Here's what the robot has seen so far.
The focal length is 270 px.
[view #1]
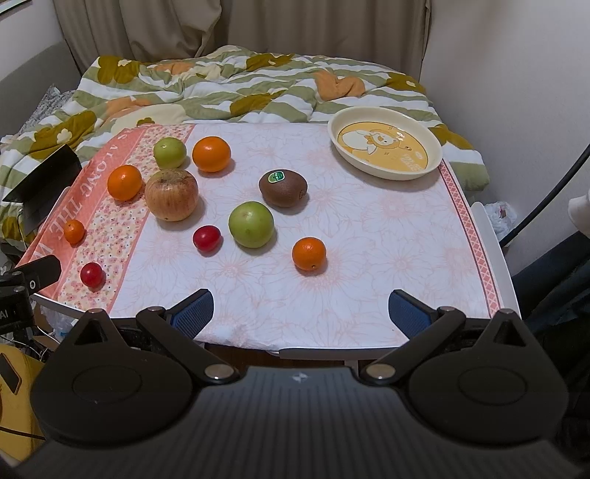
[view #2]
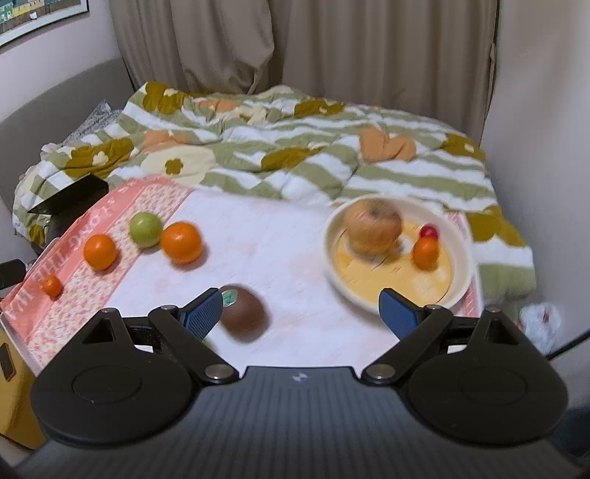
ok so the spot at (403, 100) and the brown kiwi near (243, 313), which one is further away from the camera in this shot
the spot at (403, 100)
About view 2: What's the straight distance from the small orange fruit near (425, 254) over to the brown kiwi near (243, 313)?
8.9 inches or so.
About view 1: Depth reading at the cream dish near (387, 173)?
Depth: 14.6 inches.
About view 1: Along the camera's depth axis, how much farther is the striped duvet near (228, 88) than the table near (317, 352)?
26.9 inches behind.
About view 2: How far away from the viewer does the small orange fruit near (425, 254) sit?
I'd say 12.4 inches.
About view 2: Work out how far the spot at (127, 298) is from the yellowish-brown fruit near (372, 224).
approx 12.9 inches
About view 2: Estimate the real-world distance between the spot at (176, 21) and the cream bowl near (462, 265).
It's about 65.1 inches.
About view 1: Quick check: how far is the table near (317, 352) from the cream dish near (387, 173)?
Estimated: 10.1 inches.
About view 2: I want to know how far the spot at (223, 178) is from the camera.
It's 31.1 inches away.
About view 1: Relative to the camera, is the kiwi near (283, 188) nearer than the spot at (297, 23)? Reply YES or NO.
YES
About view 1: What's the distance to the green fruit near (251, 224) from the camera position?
The depth is 11.6 inches.
